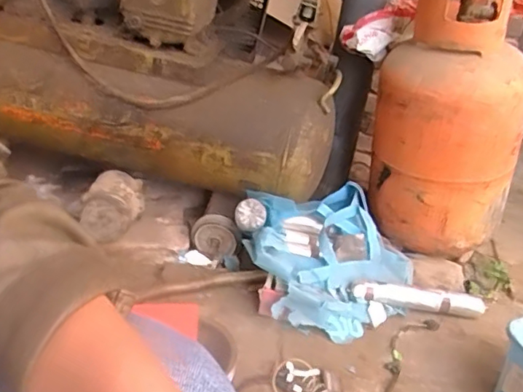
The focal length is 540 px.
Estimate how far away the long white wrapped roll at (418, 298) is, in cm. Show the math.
Opposite edges: (352, 288), (486, 309)
Actual size ≈ 26.9 cm
Apparent size = √((486 - 352)² + (309 - 288)²) = 136 px
Depth = focal length × actual size / apparent size = 540 × 26.9 / 136 = 106.8 cm
